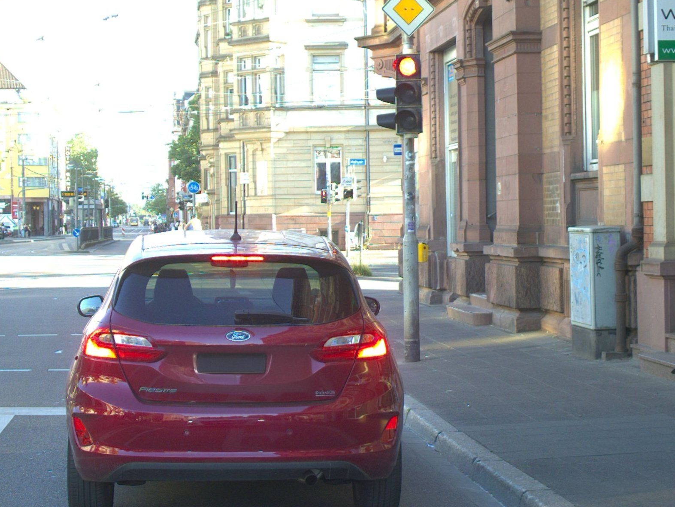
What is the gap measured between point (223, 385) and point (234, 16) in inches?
2620

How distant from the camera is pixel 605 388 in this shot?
1219 cm

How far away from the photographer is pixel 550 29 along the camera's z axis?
685 inches

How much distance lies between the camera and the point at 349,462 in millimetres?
6924

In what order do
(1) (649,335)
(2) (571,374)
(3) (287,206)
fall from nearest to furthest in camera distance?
(2) (571,374), (1) (649,335), (3) (287,206)

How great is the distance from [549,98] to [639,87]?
314cm

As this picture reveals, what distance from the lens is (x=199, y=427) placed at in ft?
22.3

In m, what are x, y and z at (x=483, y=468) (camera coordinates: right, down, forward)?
(0.89, 1.30, 8.99)

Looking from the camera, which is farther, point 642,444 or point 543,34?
point 543,34

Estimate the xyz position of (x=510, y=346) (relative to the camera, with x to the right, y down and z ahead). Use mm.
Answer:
(1926, 1022, 16404)

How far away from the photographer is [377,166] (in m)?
65.6

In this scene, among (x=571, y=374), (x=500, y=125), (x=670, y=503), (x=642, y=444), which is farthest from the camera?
(x=500, y=125)

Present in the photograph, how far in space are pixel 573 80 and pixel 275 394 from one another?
10398 mm

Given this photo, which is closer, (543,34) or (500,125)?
(543,34)

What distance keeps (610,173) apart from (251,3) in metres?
52.2

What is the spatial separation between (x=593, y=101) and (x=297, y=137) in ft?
162

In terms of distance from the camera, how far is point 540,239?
17431 millimetres

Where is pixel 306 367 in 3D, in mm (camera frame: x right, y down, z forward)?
(-147, 539, 7004)

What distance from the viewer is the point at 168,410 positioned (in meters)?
6.93

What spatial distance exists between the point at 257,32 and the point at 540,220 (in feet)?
163

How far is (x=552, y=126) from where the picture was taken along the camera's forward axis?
1739cm

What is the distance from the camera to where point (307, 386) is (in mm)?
6933

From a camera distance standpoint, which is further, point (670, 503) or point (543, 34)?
point (543, 34)
